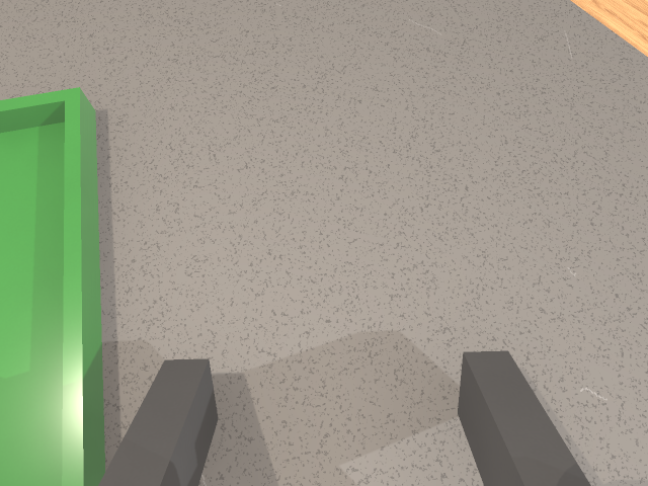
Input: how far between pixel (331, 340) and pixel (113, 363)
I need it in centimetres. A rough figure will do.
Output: About 8 cm.
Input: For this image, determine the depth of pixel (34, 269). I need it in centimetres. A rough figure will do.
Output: Maybe 17 cm.
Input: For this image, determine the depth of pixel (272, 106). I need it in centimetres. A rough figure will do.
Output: It's roughly 21 cm from the lens.
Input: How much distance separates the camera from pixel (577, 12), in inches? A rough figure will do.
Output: The depth is 9 in.
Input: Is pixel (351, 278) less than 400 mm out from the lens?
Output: yep
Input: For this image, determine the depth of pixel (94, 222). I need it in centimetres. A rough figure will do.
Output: The camera is 18 cm from pixel (94, 222).
